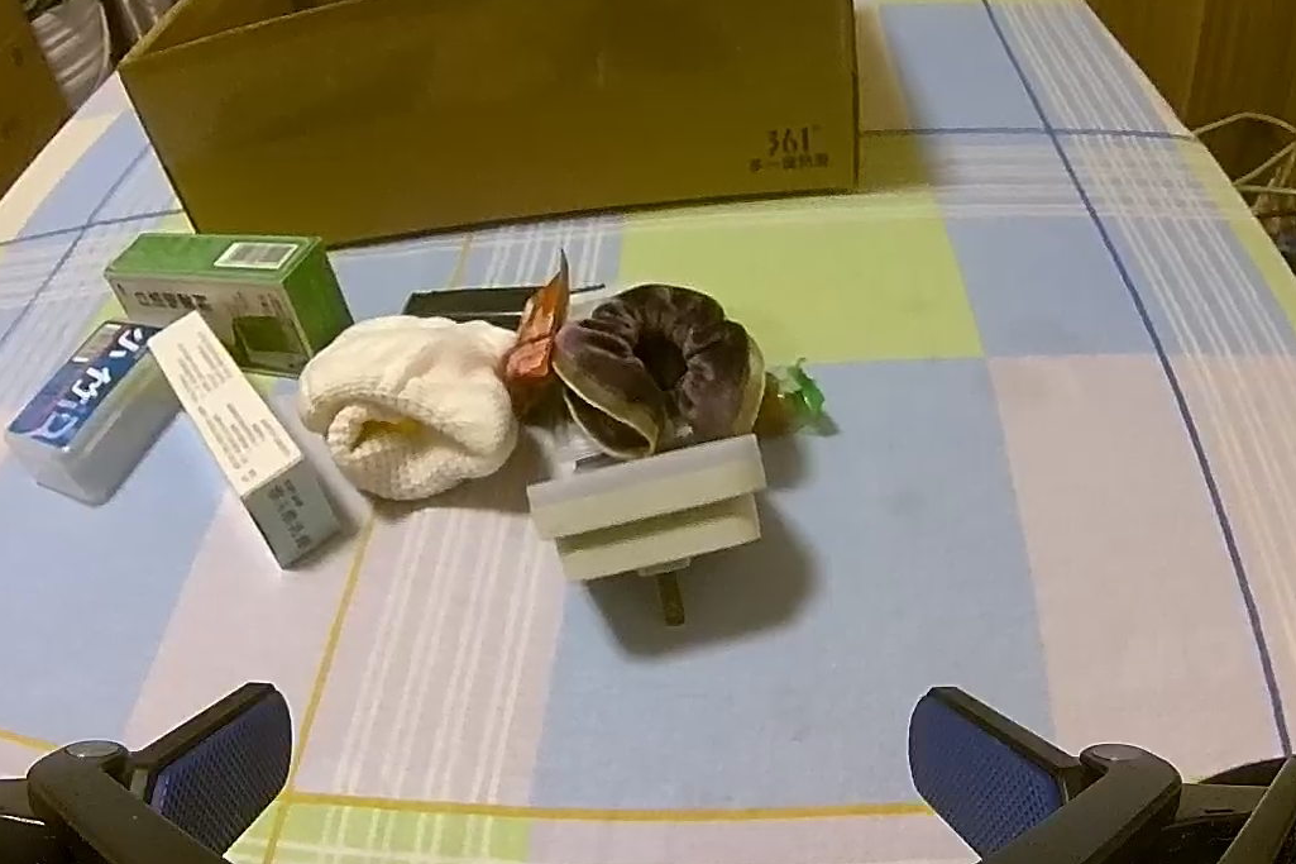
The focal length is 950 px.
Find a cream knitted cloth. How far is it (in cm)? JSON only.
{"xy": [410, 405], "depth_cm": 30.5}
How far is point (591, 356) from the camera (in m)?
0.285
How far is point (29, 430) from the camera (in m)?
0.358
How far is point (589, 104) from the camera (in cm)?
39.2
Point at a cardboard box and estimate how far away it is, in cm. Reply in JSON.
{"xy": [586, 28], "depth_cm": 36.3}
